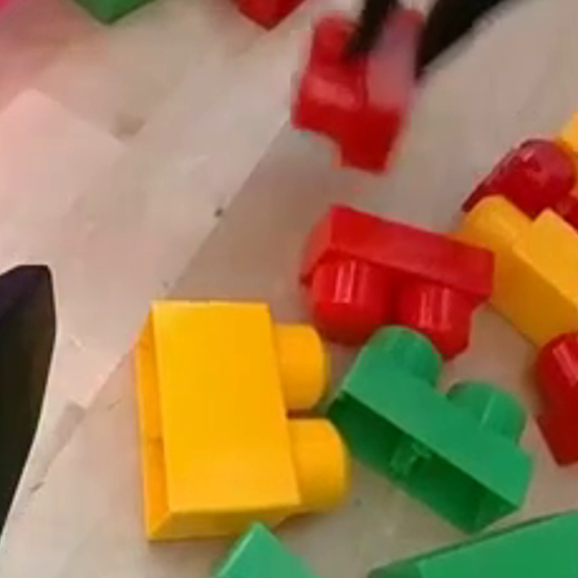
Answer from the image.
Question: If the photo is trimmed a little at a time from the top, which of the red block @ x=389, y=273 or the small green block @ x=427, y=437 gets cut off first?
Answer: The red block.

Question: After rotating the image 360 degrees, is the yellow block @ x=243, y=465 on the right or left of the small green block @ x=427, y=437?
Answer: Left.

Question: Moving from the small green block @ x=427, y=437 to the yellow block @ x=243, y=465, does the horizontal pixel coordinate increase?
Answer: No.

